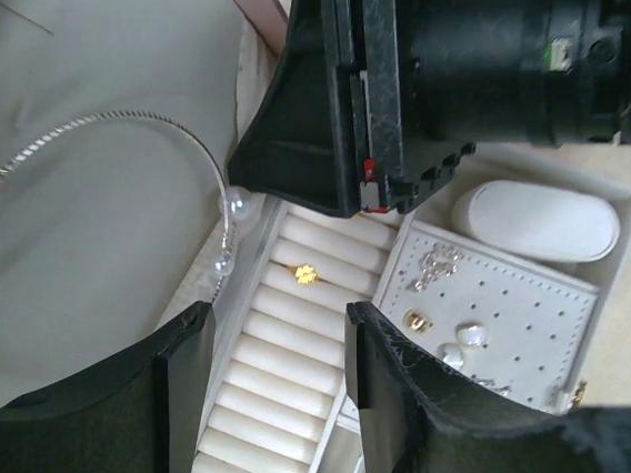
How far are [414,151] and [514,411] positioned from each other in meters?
0.097

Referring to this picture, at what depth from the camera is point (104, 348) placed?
0.191 metres

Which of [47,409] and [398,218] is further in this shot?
[398,218]

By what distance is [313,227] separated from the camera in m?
0.253

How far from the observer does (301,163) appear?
18.6 cm

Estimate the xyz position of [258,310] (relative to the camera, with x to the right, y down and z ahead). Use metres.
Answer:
(-0.031, 0.039, 0.254)

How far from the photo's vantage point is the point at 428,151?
0.525ft

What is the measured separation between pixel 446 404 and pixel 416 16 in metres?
0.108

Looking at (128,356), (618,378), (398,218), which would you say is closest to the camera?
(128,356)

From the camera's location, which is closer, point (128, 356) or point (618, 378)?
point (128, 356)

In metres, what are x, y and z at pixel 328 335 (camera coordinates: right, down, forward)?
(0.007, 0.052, 0.251)

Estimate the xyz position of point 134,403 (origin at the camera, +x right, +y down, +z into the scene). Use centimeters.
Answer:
(-2.9, 2.7, 7.6)

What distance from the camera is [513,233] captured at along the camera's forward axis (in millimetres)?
229

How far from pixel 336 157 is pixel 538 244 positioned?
0.414 feet

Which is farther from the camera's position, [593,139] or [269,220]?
[269,220]

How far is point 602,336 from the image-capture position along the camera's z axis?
0.308 m

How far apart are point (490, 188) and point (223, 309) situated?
0.477 ft

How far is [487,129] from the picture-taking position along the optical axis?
0.142 meters

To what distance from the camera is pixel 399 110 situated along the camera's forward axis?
13.7cm

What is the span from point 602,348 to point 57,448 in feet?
1.103

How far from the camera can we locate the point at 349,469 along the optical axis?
242 millimetres

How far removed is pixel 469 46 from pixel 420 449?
0.106 m

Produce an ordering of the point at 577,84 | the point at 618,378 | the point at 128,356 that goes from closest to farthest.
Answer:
1. the point at 128,356
2. the point at 577,84
3. the point at 618,378
